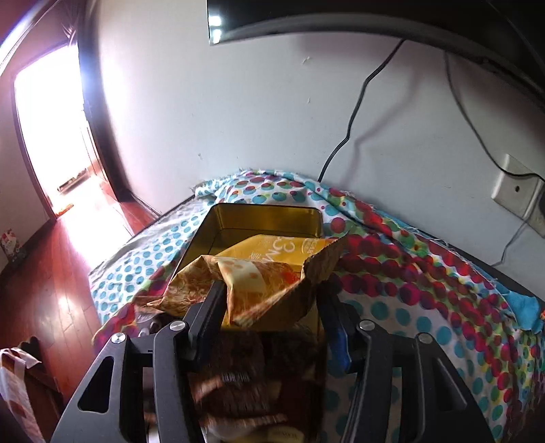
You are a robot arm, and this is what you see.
depth order the open tin at (266, 218) vs point (222, 69) - farther - Point (222, 69).
est. distance point (271, 162) to the open tin at (266, 218) - 21.5 cm.
point (414, 133) depth - 24.6 cm.
which nearer point (193, 252) or point (139, 159) - Point (193, 252).
closest to lens, point (130, 271) or point (403, 220) - Point (403, 220).
